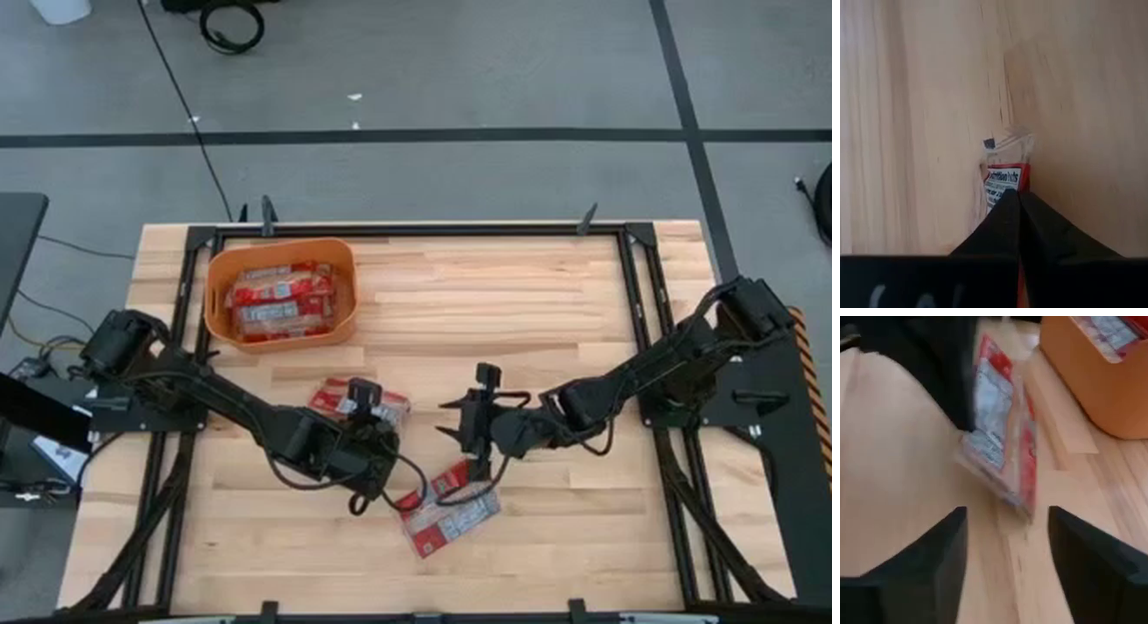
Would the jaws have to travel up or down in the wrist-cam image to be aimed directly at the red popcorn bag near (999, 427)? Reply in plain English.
Up, as the camera sees it.
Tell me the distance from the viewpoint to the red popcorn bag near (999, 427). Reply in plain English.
That's 20.9 cm.
